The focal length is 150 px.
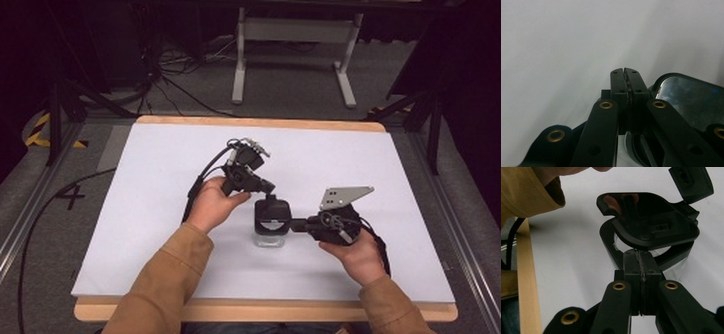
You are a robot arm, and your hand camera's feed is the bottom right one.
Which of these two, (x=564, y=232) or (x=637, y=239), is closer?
(x=637, y=239)

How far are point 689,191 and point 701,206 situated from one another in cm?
15.1

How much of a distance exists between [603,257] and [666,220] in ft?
0.406

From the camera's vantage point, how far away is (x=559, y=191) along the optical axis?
0.799 ft

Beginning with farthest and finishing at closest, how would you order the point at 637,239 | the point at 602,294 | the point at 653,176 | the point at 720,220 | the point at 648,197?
the point at 653,176 > the point at 720,220 > the point at 602,294 > the point at 648,197 > the point at 637,239

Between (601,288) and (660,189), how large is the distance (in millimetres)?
239

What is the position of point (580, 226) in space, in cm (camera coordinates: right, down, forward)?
(-5.9, -4.5, 28.5)

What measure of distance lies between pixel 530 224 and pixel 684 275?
0.295 metres

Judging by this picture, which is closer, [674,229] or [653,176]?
[674,229]

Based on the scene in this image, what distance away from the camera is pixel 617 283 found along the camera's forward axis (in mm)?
72

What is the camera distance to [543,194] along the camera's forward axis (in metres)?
0.201

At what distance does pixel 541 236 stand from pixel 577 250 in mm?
83

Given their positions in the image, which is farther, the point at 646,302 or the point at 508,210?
the point at 508,210

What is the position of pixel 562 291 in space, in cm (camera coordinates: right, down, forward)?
(-6.9, 5.6, 21.3)

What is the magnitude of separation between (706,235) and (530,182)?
0.834ft

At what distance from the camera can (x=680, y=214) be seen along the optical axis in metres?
0.138

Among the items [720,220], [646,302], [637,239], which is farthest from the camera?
[720,220]

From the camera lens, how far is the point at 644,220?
5.23 inches

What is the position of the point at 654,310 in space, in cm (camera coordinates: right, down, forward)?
(2.1, 3.0, 7.3)

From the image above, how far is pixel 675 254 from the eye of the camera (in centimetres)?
12.3

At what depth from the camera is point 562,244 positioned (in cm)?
26.6

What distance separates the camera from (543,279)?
0.754 ft

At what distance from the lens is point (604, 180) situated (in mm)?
367
